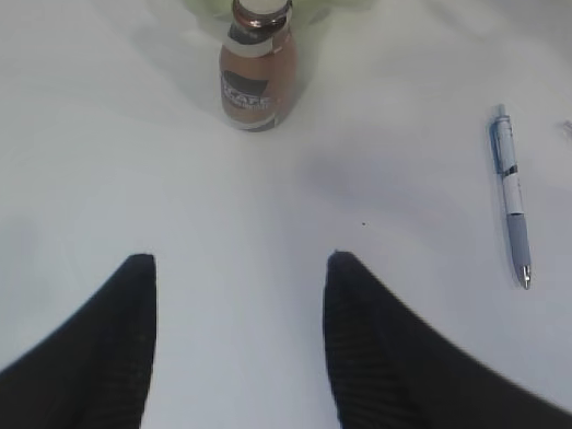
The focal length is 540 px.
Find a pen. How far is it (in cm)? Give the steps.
Location: (506, 162)
Opposite edges: (498, 112), (525, 287)
Size in the image = √((525 − 498)² + (287 − 112)²) = 177 px
True size ≈ 14.1 cm
Distance from the camera = focal length × true size / size in the image = 540 × 14.1 / 177 = 43.0 cm
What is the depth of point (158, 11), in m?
0.499
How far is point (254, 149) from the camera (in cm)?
44.6
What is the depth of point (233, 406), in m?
0.374
